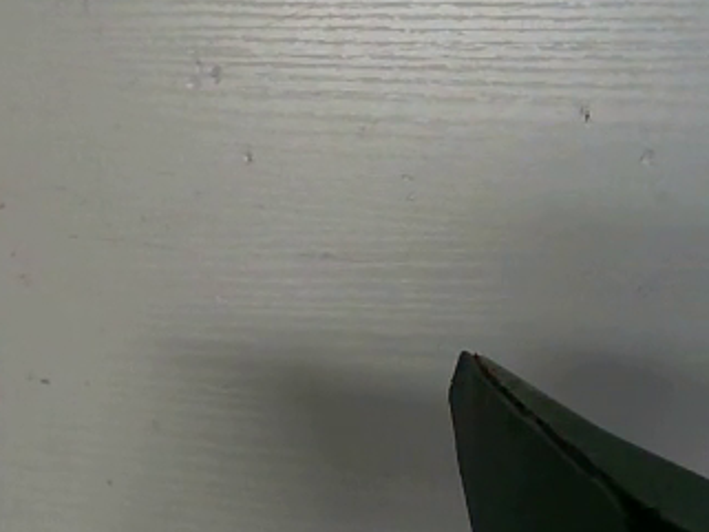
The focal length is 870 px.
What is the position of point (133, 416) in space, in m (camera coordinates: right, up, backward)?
(-0.063, -0.043, -0.240)

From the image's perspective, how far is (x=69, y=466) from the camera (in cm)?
24.7

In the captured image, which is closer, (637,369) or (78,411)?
(637,369)

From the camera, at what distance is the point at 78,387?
242 millimetres

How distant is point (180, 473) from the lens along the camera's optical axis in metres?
0.24

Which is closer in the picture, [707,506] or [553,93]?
[707,506]

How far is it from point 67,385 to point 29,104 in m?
0.08

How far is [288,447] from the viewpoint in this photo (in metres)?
0.23

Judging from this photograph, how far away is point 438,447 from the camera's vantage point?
223mm

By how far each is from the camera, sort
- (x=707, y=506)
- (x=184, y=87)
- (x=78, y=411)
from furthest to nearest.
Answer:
(x=78, y=411) → (x=184, y=87) → (x=707, y=506)

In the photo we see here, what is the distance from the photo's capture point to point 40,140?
0.23m

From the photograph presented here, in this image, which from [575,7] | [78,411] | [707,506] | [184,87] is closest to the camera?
[707,506]

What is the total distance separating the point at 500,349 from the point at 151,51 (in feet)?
0.38

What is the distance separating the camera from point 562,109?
0.20 metres

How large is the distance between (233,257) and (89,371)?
5.6 cm

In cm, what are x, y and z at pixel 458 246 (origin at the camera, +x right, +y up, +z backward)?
(2.5, 0.5, -21.4)

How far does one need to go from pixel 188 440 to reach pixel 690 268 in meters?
0.14

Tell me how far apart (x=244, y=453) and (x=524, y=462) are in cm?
13.2

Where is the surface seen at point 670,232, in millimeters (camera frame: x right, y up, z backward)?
(71, 7, -204)

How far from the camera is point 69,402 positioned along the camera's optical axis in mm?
243

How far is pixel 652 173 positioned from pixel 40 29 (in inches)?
6.28

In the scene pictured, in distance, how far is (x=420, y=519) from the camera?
227 mm

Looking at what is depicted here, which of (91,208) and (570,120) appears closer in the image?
(570,120)
